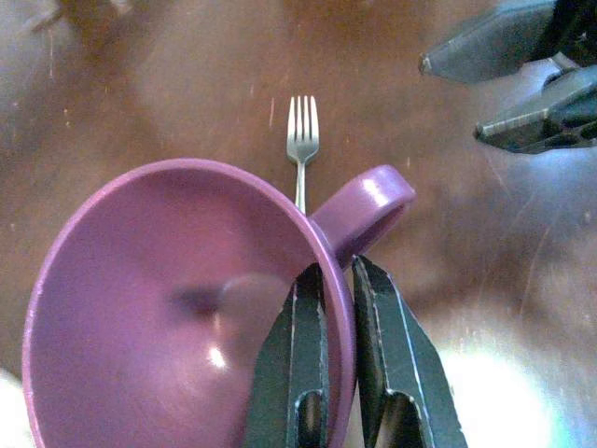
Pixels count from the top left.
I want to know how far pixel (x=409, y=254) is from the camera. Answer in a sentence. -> That's 9.6 inches.
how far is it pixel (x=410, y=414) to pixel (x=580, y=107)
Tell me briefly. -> Best guess: 4.3 inches.
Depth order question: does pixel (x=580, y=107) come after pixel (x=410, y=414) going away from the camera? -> yes
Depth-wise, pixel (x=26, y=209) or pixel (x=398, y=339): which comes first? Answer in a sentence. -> It looks like pixel (x=398, y=339) is nearer.
